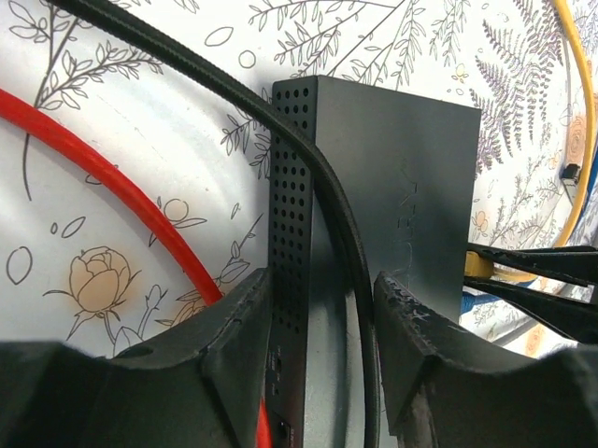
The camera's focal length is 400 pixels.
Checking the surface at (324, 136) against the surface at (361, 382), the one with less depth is the surface at (324, 136).
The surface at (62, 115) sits 10.8 centimeters from the camera.
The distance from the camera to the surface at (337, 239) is 14.0 centimeters.
